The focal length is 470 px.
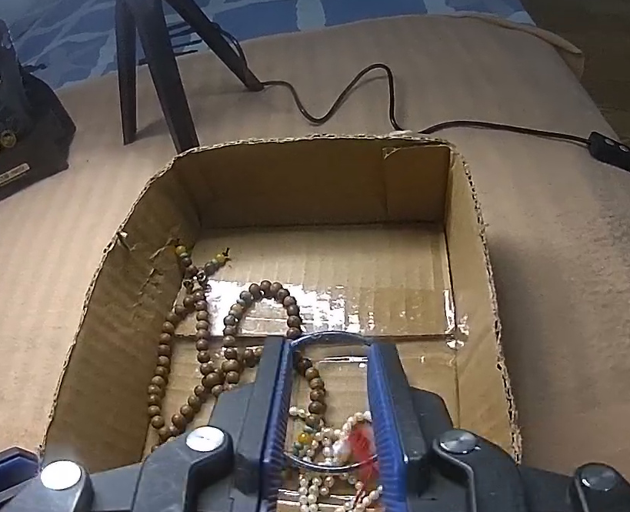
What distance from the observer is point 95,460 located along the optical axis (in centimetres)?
19.0

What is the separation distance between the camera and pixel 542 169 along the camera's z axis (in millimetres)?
302

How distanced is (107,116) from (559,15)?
1.254 m

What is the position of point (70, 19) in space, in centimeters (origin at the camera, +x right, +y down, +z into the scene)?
(-47.0, -44.1, 73.2)

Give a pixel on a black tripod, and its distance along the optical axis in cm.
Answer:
(157, 61), 29.9 cm

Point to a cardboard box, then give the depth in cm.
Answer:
[318,184], 27.0 cm

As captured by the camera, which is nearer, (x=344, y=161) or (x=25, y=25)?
(x=344, y=161)

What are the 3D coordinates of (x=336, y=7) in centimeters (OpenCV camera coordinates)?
(2.6, -30.6, 52.7)

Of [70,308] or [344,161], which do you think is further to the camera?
[70,308]

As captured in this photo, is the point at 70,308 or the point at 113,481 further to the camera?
the point at 70,308

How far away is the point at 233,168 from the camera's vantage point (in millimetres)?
268

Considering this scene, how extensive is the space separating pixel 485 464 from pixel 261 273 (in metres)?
0.212

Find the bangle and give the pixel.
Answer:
(328, 343)

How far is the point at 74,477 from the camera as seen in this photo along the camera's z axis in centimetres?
6.8

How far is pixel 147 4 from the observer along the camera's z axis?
10.98 inches

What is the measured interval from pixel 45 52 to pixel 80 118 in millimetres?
345

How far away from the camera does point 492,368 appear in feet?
0.553

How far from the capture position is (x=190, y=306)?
26.3cm

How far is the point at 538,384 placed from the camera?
215 millimetres

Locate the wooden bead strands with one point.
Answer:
(195, 346)

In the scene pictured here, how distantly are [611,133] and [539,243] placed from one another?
15.2 centimetres
